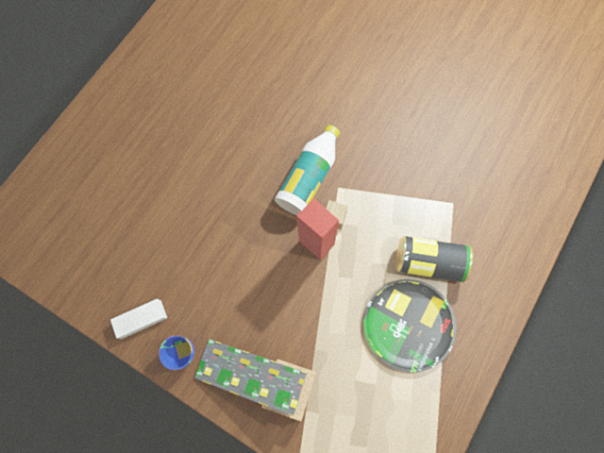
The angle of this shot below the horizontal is 73 deg.
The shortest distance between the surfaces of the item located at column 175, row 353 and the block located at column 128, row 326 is 0.042 meters.
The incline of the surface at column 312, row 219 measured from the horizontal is 0 deg.
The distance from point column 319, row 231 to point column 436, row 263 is 0.224 meters.
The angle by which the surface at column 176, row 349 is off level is 1 deg.
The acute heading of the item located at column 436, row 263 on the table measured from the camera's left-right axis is 10 deg.
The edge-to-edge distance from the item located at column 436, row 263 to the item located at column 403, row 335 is 0.010 meters.
